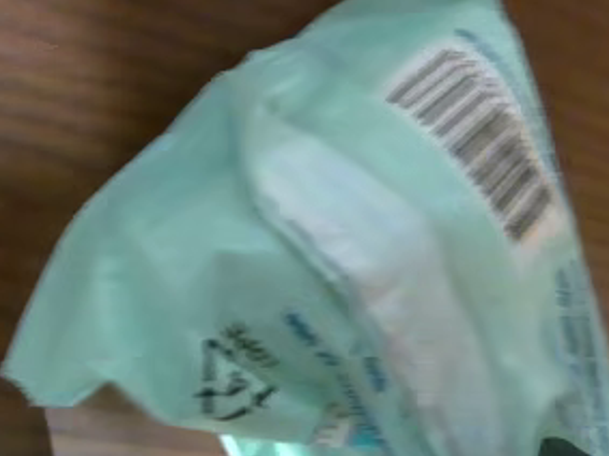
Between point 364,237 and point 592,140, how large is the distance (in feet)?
0.228

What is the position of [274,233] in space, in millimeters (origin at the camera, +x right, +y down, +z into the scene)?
(-3, 1, 79)

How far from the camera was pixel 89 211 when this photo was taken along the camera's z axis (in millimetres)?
84

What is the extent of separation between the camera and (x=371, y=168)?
0.272 ft

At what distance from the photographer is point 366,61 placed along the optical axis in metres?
0.086

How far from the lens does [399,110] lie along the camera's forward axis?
85 mm

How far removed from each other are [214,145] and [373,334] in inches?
1.15

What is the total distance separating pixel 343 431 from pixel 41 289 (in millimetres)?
42

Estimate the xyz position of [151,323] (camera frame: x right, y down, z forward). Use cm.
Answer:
(-1.8, 1.1, 8.0)

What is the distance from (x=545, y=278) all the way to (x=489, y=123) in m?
0.024

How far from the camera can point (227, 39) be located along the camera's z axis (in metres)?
0.098

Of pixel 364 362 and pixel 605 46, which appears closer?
pixel 364 362

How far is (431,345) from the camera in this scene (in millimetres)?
86

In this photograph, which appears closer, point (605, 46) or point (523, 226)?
point (523, 226)

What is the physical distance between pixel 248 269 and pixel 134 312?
1.5cm

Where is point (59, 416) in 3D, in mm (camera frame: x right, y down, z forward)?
(-35, 27, 96)

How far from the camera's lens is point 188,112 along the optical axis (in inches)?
3.55

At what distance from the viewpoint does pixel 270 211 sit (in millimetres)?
78

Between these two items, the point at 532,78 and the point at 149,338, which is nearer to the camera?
the point at 149,338

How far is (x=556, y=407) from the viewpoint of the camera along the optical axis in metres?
0.099

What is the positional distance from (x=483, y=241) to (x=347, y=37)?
3.1 cm
